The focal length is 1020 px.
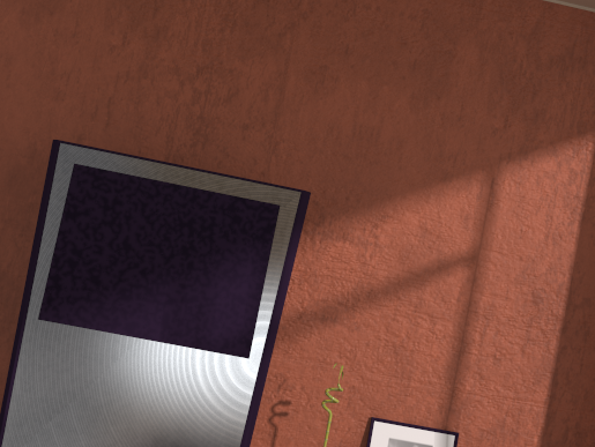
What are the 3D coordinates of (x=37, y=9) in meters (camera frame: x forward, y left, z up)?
(5.31, 1.29, 1.07)

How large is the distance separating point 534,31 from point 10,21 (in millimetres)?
2672

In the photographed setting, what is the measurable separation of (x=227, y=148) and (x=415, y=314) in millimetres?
1285

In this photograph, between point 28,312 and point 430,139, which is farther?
point 430,139

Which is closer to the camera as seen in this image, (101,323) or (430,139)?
(101,323)

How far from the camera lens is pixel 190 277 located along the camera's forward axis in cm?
482

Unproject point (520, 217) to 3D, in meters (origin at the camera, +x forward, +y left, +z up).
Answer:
(5.29, -1.17, 0.03)

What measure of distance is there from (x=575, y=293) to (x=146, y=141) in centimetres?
235

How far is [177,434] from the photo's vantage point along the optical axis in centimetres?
472

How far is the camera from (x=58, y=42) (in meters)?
5.30

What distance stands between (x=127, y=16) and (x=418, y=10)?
1.49 meters

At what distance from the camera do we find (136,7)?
5.32 meters

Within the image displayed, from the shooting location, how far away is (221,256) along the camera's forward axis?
4833mm

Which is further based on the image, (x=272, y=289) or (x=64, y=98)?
(x=64, y=98)

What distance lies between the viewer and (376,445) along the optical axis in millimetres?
5165

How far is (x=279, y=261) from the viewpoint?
484 cm

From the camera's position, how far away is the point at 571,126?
5.33 metres

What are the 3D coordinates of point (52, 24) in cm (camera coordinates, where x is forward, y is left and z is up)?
(531, 122, 99)

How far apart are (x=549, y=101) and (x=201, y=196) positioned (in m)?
1.91

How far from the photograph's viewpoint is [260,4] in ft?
17.5

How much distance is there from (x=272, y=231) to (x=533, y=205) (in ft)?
4.69
